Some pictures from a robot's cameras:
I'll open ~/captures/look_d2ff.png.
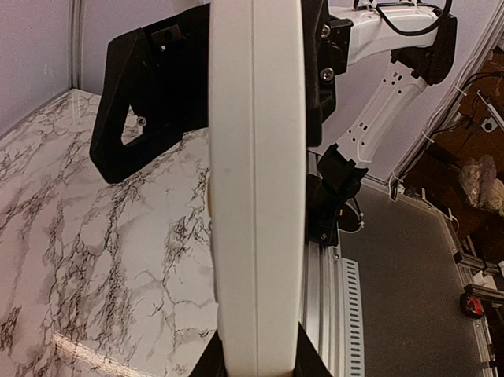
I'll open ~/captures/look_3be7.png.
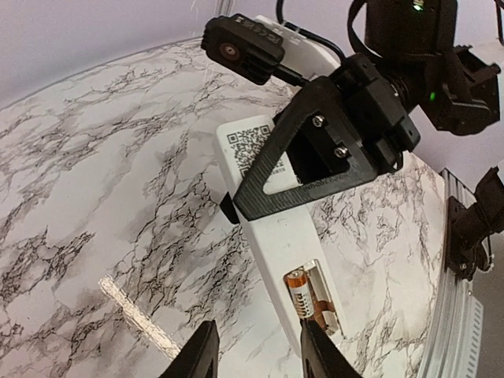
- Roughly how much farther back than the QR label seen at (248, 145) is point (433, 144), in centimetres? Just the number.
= 40.1
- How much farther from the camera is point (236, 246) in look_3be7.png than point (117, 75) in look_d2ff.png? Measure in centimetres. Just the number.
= 18.6
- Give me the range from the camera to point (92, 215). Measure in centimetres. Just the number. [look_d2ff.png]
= 38.1
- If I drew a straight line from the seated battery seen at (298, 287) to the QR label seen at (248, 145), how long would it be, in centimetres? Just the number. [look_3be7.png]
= 8.0
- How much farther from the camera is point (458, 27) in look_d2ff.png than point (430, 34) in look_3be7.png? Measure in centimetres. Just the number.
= 28.0
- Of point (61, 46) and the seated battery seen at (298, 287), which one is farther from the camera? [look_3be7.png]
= point (61, 46)
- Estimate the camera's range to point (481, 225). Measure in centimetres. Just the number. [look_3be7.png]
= 33.7
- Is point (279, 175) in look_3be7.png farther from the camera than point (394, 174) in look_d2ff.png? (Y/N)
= N
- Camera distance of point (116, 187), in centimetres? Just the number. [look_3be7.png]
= 27.6
